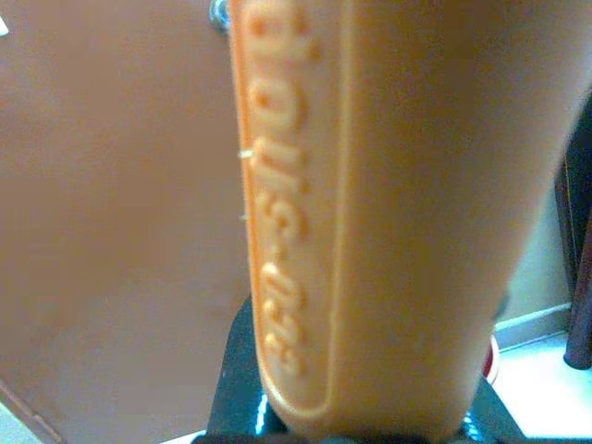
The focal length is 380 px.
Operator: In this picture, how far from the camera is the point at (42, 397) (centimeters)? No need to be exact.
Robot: roughly 81 cm
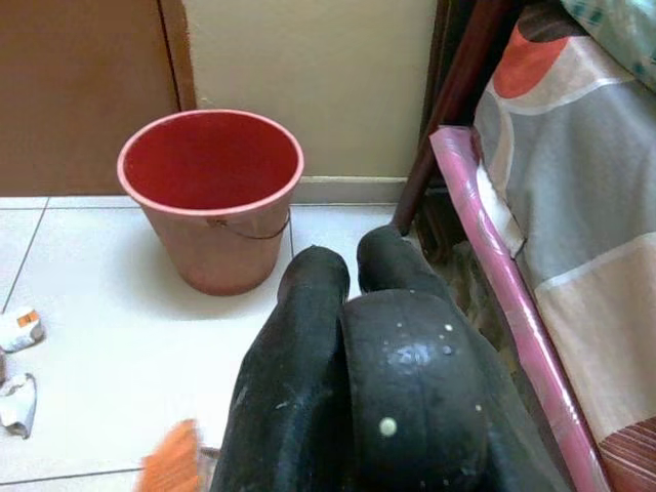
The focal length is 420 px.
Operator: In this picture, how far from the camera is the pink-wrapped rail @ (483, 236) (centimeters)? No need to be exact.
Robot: roughly 58 cm
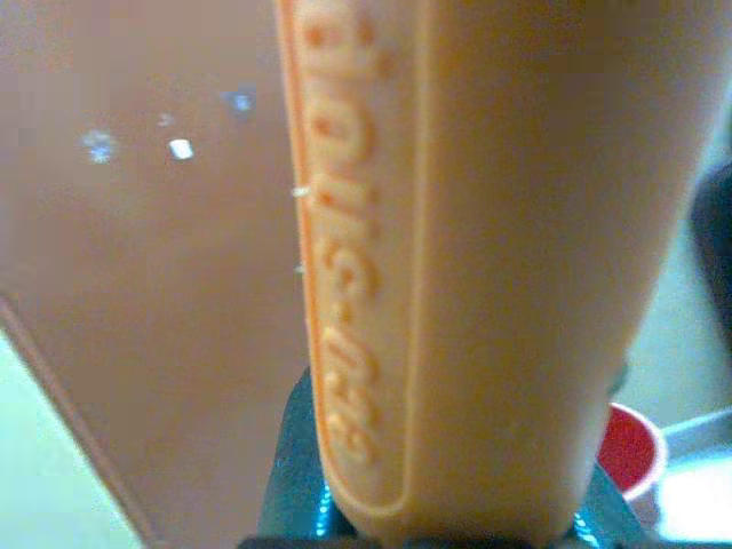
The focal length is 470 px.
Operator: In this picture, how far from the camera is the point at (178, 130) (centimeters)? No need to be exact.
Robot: roughly 71 cm
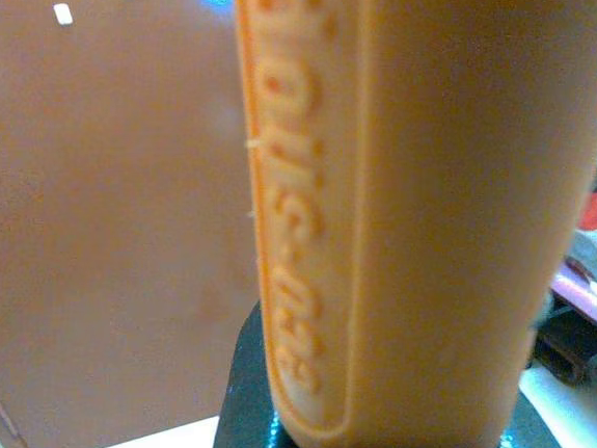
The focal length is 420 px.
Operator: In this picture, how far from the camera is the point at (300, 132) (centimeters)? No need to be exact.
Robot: roughly 5 cm
